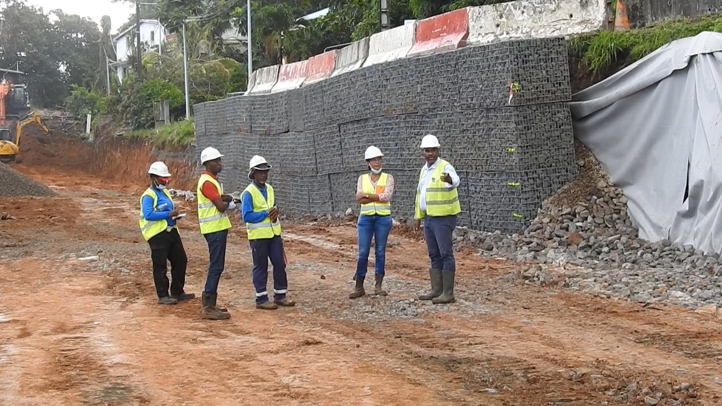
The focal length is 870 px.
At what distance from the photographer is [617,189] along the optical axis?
43.5 ft

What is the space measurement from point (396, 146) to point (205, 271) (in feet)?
16.6

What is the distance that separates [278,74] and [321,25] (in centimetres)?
1305

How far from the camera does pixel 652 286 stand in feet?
32.8

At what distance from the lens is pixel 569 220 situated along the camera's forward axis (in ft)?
42.9

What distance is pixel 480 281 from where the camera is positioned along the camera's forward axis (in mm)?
11288

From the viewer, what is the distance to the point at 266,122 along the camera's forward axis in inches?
923

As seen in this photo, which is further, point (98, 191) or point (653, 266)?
point (98, 191)

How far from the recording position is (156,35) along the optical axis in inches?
2797

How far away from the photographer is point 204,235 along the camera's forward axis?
9341mm

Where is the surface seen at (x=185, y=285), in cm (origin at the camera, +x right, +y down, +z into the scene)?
(-245, 115, 1217)

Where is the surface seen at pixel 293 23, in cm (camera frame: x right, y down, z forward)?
(-313, -833, 4032)

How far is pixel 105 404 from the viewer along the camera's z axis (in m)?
6.13

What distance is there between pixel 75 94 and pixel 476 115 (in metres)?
51.9

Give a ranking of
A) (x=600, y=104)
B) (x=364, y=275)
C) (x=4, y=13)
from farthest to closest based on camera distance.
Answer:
(x=4, y=13)
(x=600, y=104)
(x=364, y=275)

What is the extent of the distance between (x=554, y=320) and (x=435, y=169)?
83.5 inches

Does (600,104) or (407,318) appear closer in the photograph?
(407,318)

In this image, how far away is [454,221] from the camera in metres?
9.73

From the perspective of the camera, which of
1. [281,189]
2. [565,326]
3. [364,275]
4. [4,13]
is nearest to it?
[565,326]

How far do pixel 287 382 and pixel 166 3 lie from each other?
3901 cm

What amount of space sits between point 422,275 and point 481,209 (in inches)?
106

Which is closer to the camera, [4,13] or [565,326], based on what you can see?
[565,326]

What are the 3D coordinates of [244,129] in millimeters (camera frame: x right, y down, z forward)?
(-3370, -2137, 25160)
